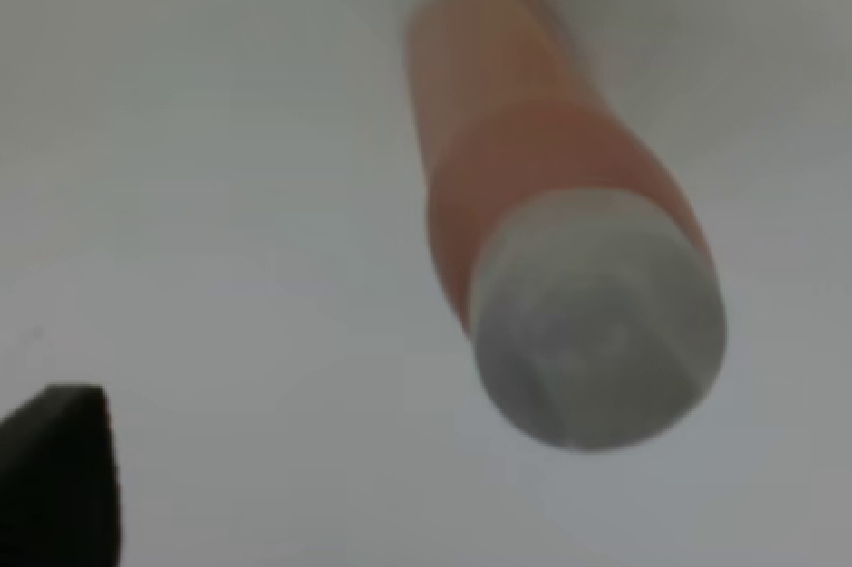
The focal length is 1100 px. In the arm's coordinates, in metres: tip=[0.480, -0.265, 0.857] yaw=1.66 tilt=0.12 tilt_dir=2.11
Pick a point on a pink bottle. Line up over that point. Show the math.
Pink bottle: pixel (562, 241)
Going straight down, the gripper lands at: (391, 84)
Offset right in the image ≈ 0.013 m
Offset up in the image ≈ 0.012 m (measured parallel to the ground, though from here the point appears below the landing spot)
Image right, in the arm's axes = (cos(yaw), sin(yaw)) = (cos(1.66), sin(1.66)) = (-0.089, 0.996)
Image up, in the arm's axes = (-sin(yaw), cos(yaw)) = (-0.996, -0.089)
Move = offset right × image right + offset up × image up = 0.013 × (-0.089, 0.996) + 0.012 × (-0.996, -0.089) = (-0.013, 0.012) m
Target = tip + move = (0.480, -0.265) + (-0.013, 0.012) = (0.467, -0.253) m
Distance to move = √((-0.013)² + 0.012²) = 0.018 m
Lined up before the move (within 0.02 m)? 0.018 < 0.02, so yes
